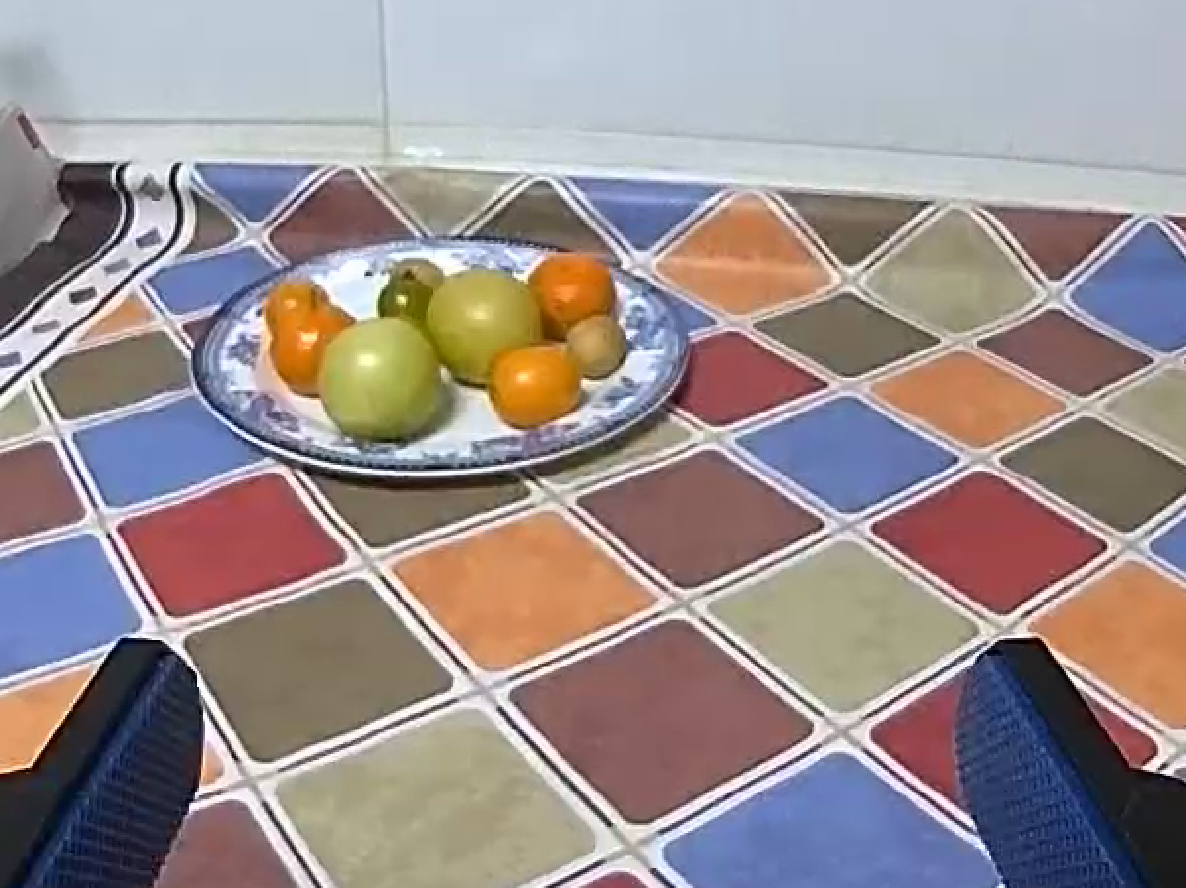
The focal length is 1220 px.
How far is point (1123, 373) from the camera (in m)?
0.542
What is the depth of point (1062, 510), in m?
0.442
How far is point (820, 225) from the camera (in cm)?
62.4
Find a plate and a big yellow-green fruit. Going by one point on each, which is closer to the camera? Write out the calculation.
Plate: pixel (227, 361), depth: about 52.2 cm
Big yellow-green fruit: pixel (381, 379), depth: about 47.0 cm
Depths: 47.0 < 52.2
Answer: big yellow-green fruit
